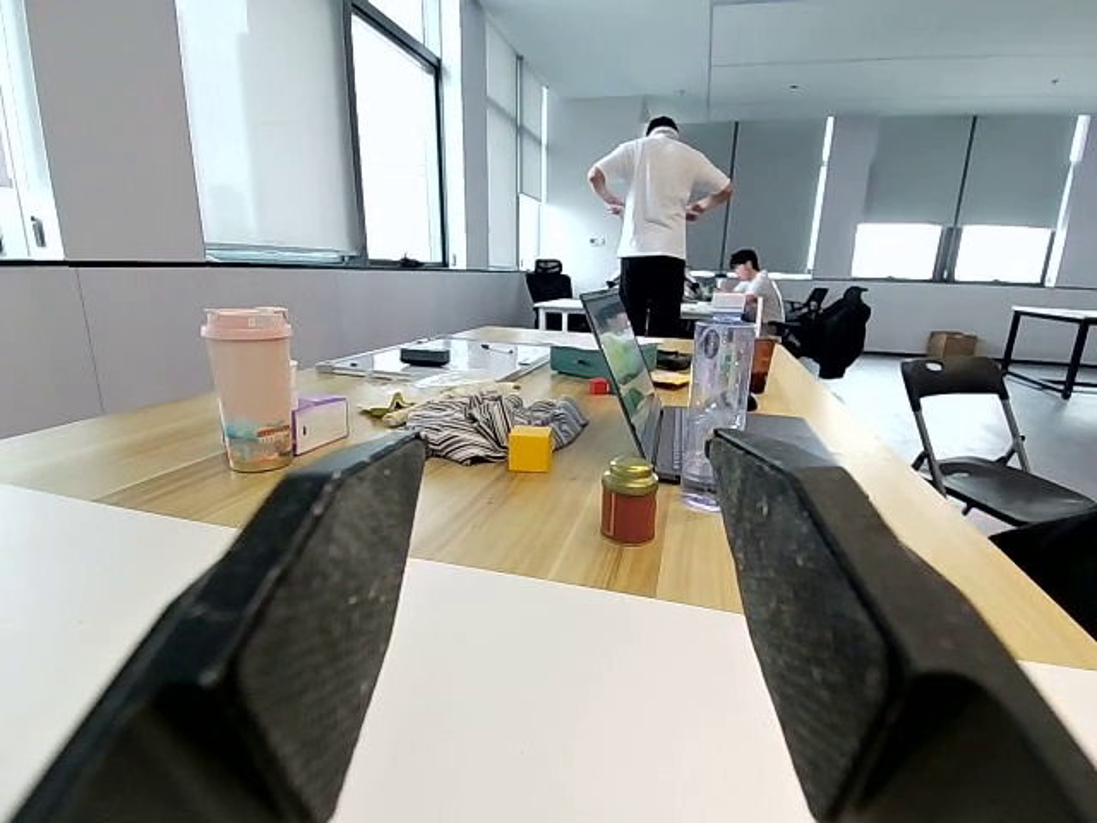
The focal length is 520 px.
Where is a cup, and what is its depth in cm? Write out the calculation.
Position in the image: (245, 338)
Opposite edges: (245, 309), (248, 470)
Size in the image = √((248 - 245)² + (470 - 309)²) = 161 px
Actual size ≈ 18.5 cm
Distance from the camera = focal length × actual size / size in the image = 520 × 18.5 / 161 = 59.8 cm
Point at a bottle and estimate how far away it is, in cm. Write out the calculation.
Position in the image: (722, 342)
Opposite edges: (690, 398), (746, 404)
Size in the image = √((746 - 690)² + (404 - 398)²) = 56 px
Actual size ≈ 5.6 cm
Distance from the camera = focal length × actual size / size in the image = 520 × 5.6 / 56 = 52.0 cm
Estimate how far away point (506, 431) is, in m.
0.685
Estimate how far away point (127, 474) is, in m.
0.585
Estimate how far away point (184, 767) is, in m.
0.051
